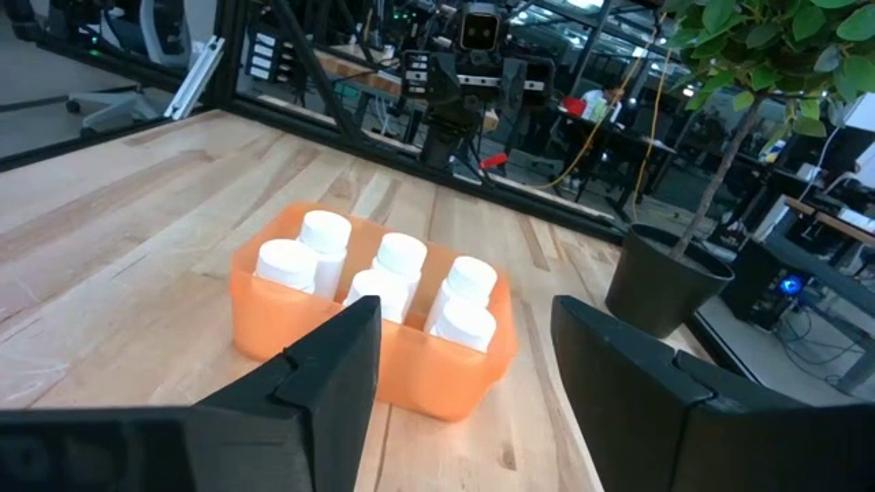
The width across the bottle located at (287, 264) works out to 3.4 cm.
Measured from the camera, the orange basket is 27.1 cm away.
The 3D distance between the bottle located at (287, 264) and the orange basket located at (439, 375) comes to 11.2 cm.
